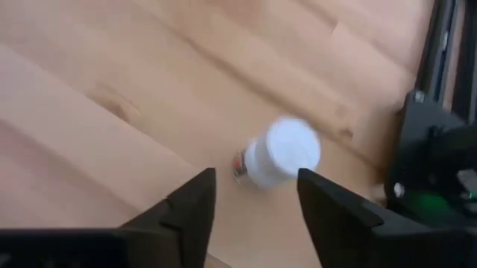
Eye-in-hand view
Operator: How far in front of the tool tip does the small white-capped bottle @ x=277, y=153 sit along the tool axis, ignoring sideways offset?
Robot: About 0.02 meters, forward only.
